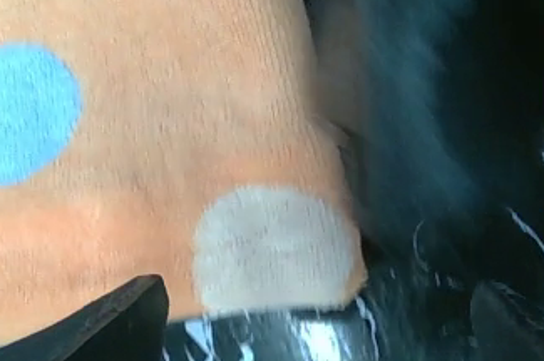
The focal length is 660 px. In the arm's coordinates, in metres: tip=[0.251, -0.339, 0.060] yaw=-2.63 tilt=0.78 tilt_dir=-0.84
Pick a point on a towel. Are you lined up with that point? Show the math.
Towel: at (51, 62)
Spot straight below the gripper: (344, 275)
Gap right in the picture: about -0.087 m
Gap up in the picture: about 0.059 m
Picture right, in the arm's axes = (cos(yaw), sin(yaw)) = (cos(-2.63), sin(-2.63)) = (-0.872, -0.490)
Picture up, in the arm's axes = (-sin(yaw), cos(yaw)) = (0.490, -0.872)
Move = gap right * picture right + gap up * picture up = -0.087 * (-0.872, -0.490) + 0.059 * (0.490, -0.872) = (0.105, -0.009) m
New position = tip + move = (0.251, -0.339) + (0.105, -0.009) = (0.356, -0.348) m
Length of the move = sqrt(0.105^2 + (-0.009)^2) = 0.105 m
Lined up (within 0.02 m)? 0.105 >= 0.02, so no
